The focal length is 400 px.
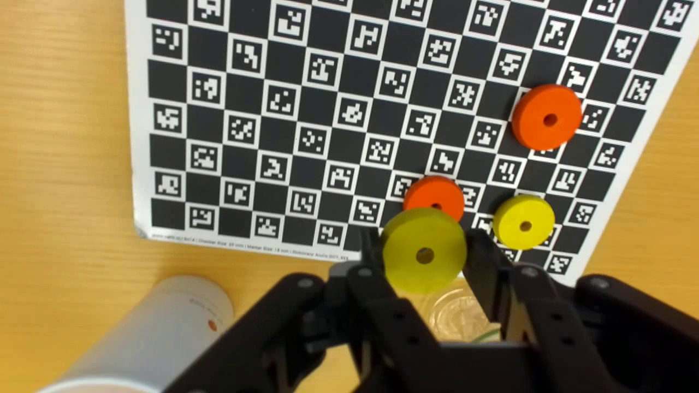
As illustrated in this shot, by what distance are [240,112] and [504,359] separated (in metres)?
0.183

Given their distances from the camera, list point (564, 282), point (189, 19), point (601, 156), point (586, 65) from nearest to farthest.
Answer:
1. point (189, 19)
2. point (586, 65)
3. point (601, 156)
4. point (564, 282)

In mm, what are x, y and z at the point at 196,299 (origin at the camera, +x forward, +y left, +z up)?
(244, 95, -61)

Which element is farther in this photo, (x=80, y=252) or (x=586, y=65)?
(x=80, y=252)

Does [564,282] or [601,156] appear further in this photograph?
[564,282]

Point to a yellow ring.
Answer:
(424, 262)

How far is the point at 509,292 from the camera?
121 millimetres

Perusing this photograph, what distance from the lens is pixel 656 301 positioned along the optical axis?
111 mm

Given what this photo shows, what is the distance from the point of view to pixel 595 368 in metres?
0.078

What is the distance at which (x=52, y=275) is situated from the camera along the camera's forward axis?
0.263 metres

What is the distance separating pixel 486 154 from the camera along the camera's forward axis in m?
0.241

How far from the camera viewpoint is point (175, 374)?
18.2 centimetres

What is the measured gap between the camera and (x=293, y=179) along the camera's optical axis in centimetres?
24.0

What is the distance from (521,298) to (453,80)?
5.74 inches

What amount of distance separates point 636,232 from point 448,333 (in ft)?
0.493

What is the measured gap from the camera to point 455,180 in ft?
0.810

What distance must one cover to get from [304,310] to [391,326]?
0.026 metres

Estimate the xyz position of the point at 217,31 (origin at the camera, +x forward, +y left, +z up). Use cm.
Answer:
(20.5, 6.8, 8.6)
